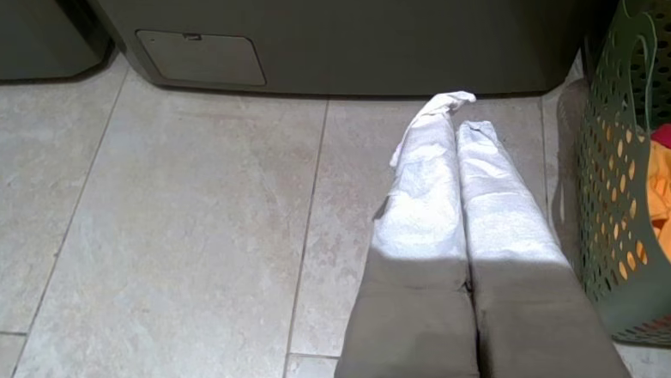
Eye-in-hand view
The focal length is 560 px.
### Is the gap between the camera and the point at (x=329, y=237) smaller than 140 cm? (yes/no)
yes

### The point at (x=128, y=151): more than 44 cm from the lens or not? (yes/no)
yes

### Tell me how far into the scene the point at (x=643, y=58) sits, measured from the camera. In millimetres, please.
490 mm

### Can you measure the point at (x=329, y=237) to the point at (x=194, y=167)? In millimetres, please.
229 mm

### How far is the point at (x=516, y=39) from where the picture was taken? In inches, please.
27.9 in

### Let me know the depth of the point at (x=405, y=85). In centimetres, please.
81.4 cm

